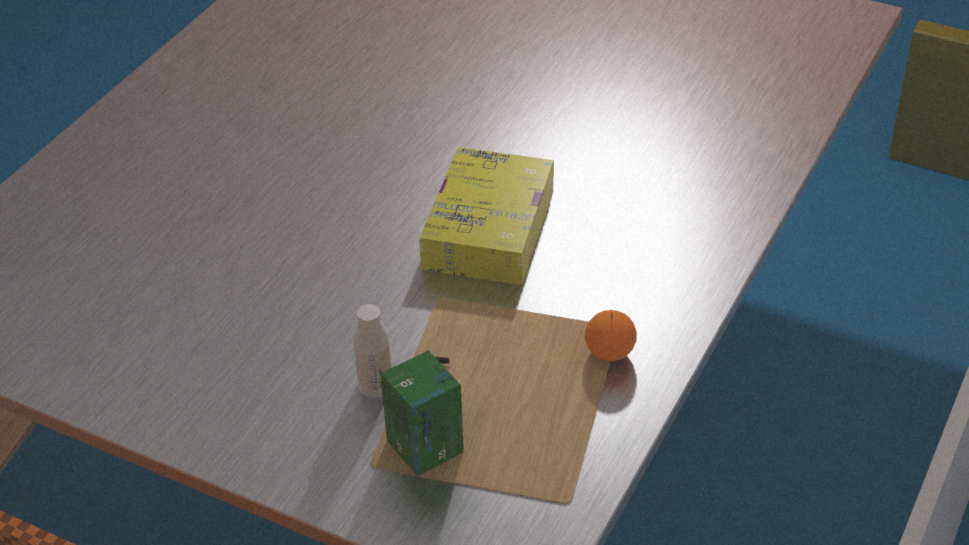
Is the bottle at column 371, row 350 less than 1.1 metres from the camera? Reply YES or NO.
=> NO.
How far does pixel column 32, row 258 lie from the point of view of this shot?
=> About 2.23 metres.
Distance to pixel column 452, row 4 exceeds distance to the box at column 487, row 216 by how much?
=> About 0.53 metres.
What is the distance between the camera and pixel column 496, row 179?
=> About 2.25 metres.
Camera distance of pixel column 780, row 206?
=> About 2.28 metres.
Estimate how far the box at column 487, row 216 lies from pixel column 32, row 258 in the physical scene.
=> About 0.67 metres.
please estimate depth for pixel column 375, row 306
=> About 1.95 metres.
